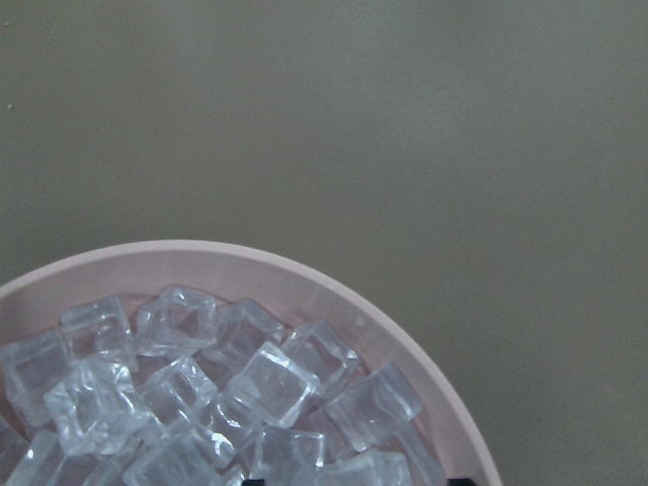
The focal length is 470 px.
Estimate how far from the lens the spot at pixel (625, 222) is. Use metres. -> Depth: 0.265 m.
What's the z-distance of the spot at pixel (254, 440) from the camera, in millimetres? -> Somewhere near 169 mm.
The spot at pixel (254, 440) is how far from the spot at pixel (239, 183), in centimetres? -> They're about 14.2 cm apart.
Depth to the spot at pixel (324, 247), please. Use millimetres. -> Roughly 255 mm from the viewpoint.
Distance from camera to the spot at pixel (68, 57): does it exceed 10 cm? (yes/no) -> yes
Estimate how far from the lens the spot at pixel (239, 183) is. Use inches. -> Looks like 10.3 in.
